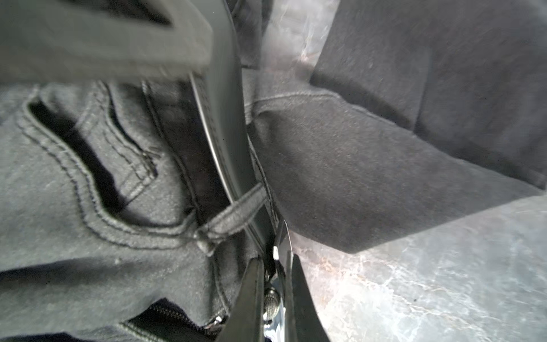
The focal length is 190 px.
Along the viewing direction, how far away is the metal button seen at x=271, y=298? 7.3 cm.
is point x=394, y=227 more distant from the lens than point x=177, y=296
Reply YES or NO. YES.
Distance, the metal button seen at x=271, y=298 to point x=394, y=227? 13.1 cm.
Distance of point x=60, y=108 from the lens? 7.4 cm.
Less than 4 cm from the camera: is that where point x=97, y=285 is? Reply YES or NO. NO.
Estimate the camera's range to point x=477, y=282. 16.0 cm.
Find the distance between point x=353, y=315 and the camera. 16.2 cm.
